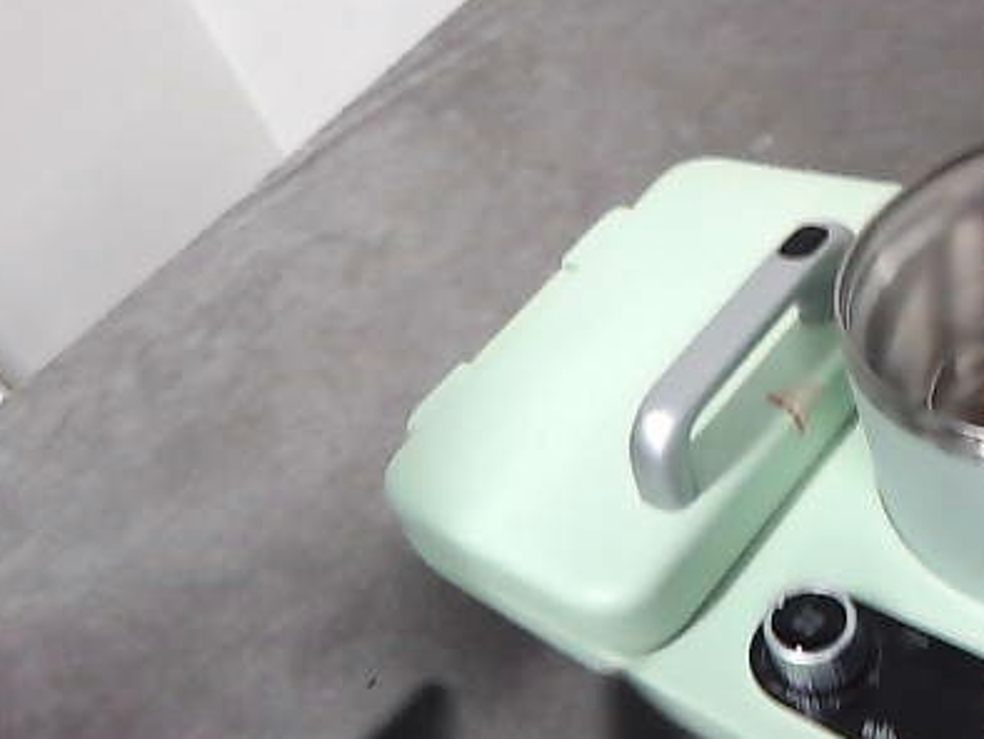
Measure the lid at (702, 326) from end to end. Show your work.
Real size: about 26.2 cm
Endpoints: (485, 599), (823, 175)
Size in pixels = sqrt((823 - 485)^2 + (599 - 175)^2) = 542 px
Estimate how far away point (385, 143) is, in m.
0.956
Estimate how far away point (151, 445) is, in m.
0.772
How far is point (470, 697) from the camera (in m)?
0.529
